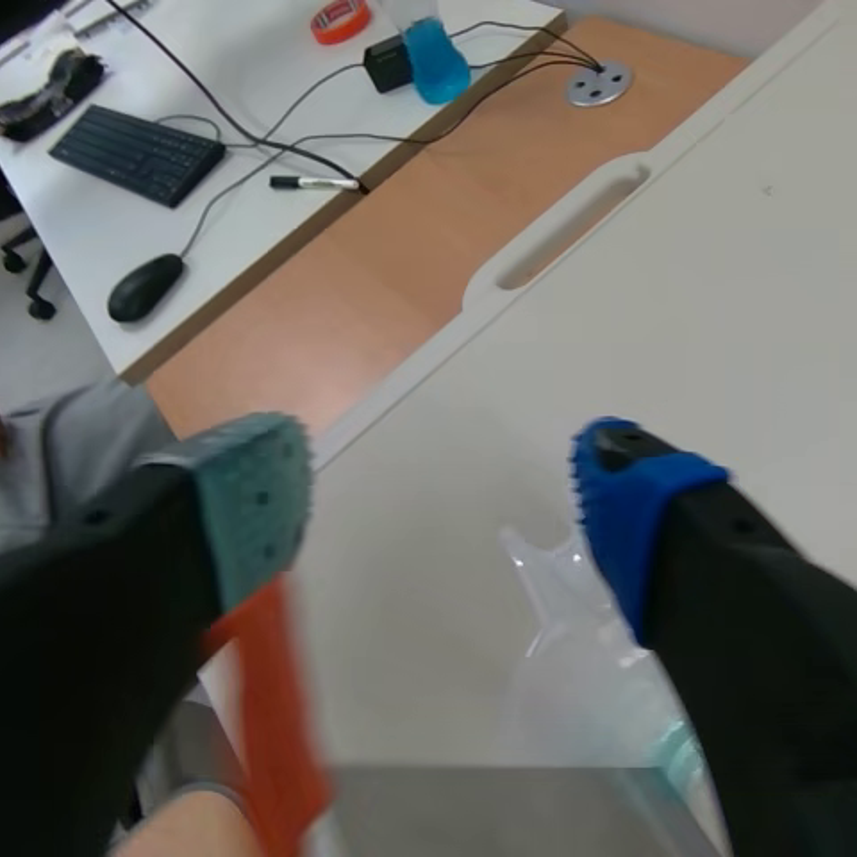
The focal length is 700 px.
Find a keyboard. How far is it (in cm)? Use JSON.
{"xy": [158, 161], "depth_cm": 98.8}
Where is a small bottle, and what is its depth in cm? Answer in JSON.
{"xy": [438, 63], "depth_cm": 83.5}
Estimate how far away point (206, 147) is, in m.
0.957
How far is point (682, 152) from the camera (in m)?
0.364
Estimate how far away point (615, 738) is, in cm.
23.3
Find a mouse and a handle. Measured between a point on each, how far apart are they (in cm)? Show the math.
Mouse: at (141, 290), depth ~ 81.7 cm
Handle: at (622, 177), depth ~ 38.0 cm
Offset in the image plane ~ 49.3 cm
Depth offset = 81.7 - 38.0 = 43.7 cm
Total distance = sqrt(offset in the image plane**2 + depth offset**2) = sqrt(49.3**2 + 43.7**2) = 65.9 cm
